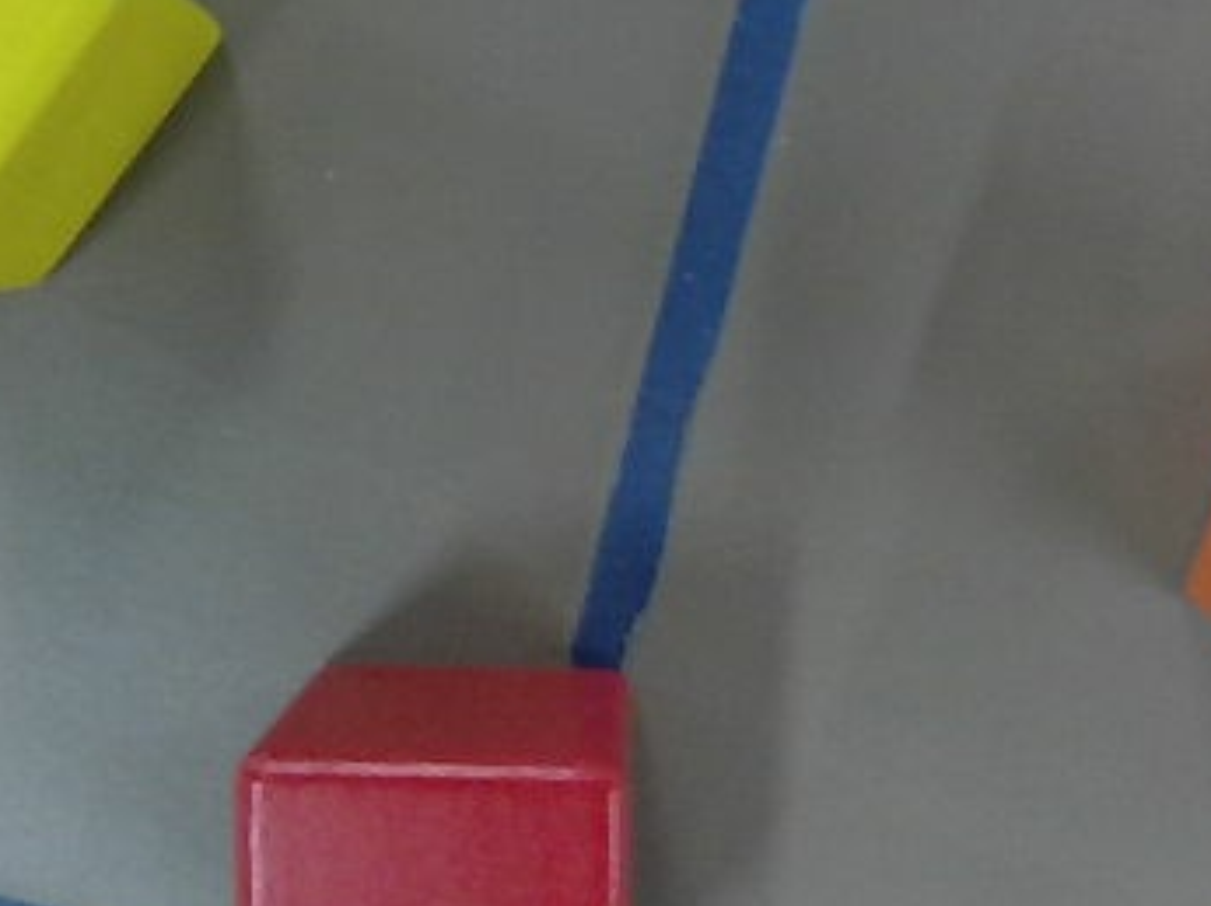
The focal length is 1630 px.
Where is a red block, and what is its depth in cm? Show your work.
Position in the image: (432, 820)
Endpoints: (239, 900), (628, 900)
Size in pixels = 628 - 239 = 389 px
Physical size ≈ 4.9 cm
Depth = focal length · physical size / size in pixels = 1630 · 4.9 / 389 = 20.5 cm
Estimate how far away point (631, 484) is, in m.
0.248
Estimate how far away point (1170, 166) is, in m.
0.240
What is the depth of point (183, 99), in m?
0.244
